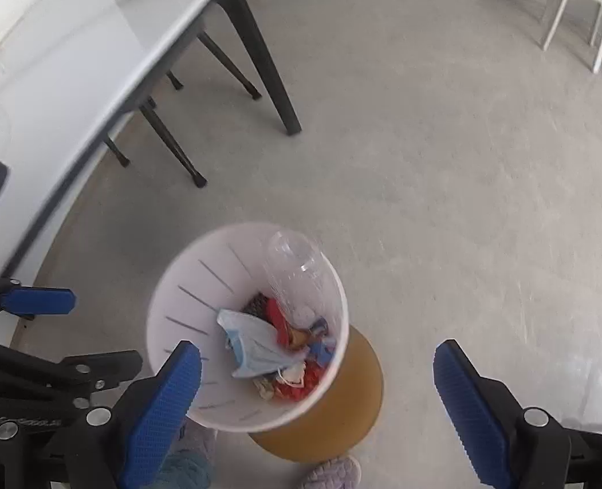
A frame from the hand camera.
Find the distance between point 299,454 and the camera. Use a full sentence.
Point 299,454 has a depth from the camera of 54.2 centimeters.
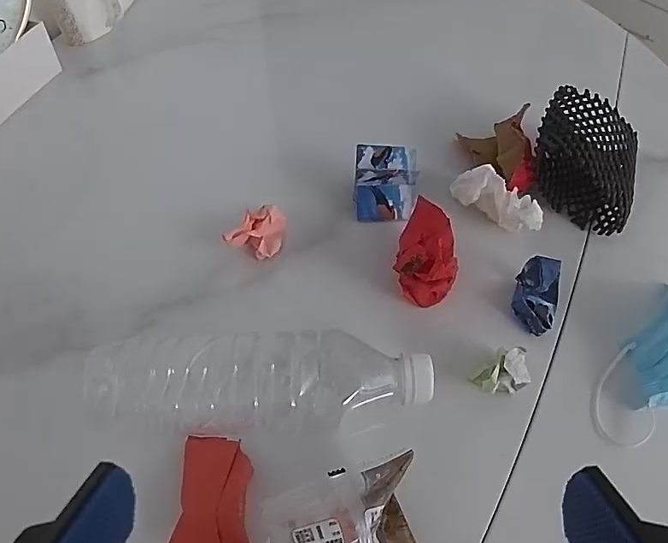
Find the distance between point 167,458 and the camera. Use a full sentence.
Point 167,458 has a depth from the camera of 33.0 centimeters.
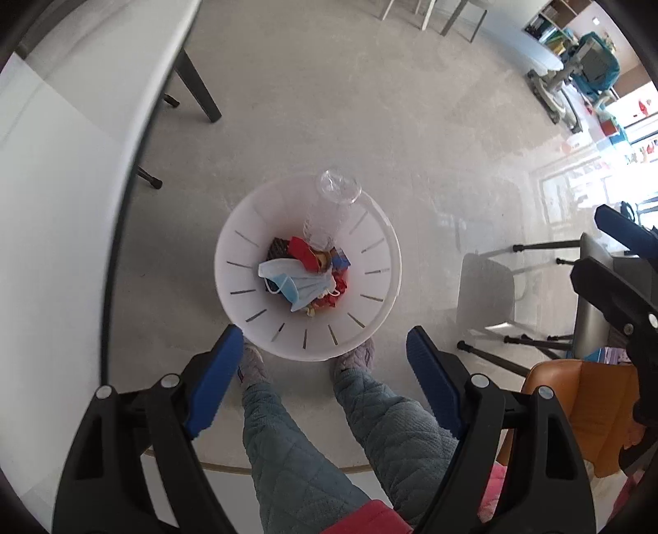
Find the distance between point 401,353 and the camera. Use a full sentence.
Point 401,353 has a depth from the camera of 87.1 centimeters.
